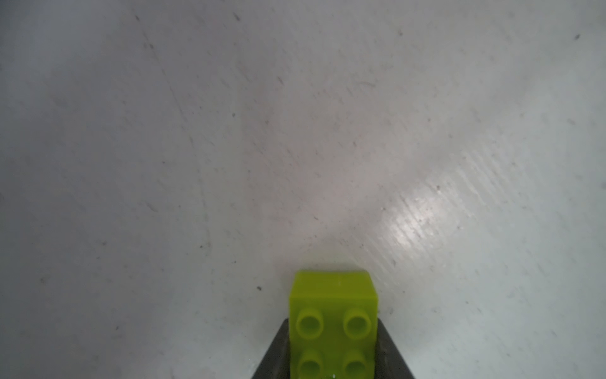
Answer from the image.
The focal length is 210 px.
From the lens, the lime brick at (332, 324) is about 72 mm away.
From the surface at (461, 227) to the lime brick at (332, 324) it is 60 mm.
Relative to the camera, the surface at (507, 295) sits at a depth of 87 mm.
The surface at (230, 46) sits 75 mm from the camera.
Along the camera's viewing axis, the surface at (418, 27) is 71 mm out.
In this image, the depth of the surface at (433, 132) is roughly 77 mm.
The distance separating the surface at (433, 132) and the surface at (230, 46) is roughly 78 mm.
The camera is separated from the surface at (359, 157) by 80 mm.
